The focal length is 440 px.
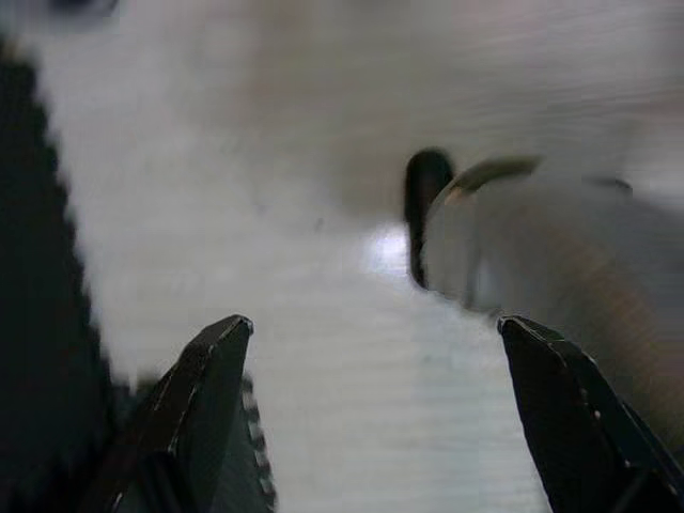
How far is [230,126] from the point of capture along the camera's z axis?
1.756 ft

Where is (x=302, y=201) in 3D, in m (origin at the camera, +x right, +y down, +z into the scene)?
(-0.052, -0.069, 0.554)

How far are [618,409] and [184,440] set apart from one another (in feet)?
0.240

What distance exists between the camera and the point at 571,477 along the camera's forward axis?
80 millimetres

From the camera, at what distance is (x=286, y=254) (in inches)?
22.53

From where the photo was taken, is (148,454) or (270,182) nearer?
(148,454)

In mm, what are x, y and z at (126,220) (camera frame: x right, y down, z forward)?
(-284, -47, 571)

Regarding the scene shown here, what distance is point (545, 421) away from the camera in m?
0.090

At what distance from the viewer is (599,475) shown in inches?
2.86

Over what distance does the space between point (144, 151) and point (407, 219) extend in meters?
0.343

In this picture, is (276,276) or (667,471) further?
(276,276)

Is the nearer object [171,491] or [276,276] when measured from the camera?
[171,491]

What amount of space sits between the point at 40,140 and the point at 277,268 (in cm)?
35.9

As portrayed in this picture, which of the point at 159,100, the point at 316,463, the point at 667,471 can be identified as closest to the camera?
the point at 667,471

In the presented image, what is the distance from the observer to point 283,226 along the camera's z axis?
1.846ft

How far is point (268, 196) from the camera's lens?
55.4 centimetres

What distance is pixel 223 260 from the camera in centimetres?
57.9

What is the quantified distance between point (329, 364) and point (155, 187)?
33.1cm

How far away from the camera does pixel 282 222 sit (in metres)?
0.562

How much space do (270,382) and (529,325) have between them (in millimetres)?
575

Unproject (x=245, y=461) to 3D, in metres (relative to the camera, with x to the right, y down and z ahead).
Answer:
(-0.151, 0.312, 0.667)

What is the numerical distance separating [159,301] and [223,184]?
0.191 metres

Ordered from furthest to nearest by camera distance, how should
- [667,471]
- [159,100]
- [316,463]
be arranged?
[316,463] > [159,100] > [667,471]
